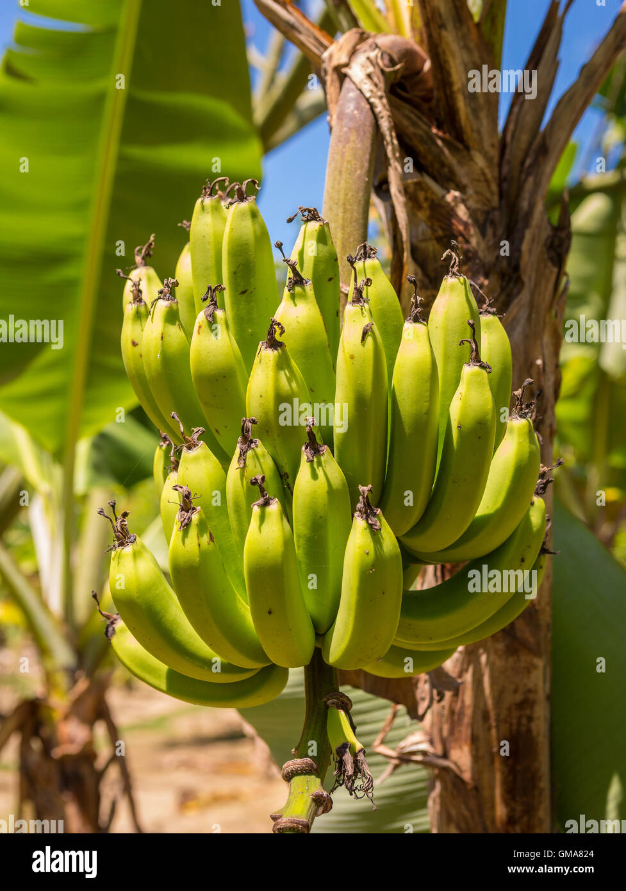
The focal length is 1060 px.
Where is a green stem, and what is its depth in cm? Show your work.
Pixel: (350, 175)
Opposite edges: (341, 308), (354, 84)
Apparent size = √((354 − 341)² + (308 − 84)²) = 224 px
True size ≈ 17.6 cm
Depth = focal length × true size ÷ apparent size = 1060 × 17.6 ÷ 224 = 83.3 cm
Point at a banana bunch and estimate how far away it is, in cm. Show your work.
Pixel: (318, 467)
Opposite edges: (255, 182), (367, 792)
Apparent size = √((367 − 255)² + (792 − 182)²) = 620 px
True size ≈ 43.7 cm
Depth = focal length × true size ÷ apparent size = 1060 × 43.7 ÷ 620 = 74.7 cm
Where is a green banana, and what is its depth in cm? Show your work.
Pixel: (411, 425)
Opposite edges: (405, 532), (414, 277)
Apparent size = √((414 − 405)² + (532 − 277)²) = 255 px
True size ≈ 17.8 cm
Depth = focal length × true size ÷ apparent size = 1060 × 17.8 ÷ 255 = 74.0 cm
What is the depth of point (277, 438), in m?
0.728
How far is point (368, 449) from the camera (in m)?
0.733
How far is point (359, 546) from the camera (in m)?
0.681
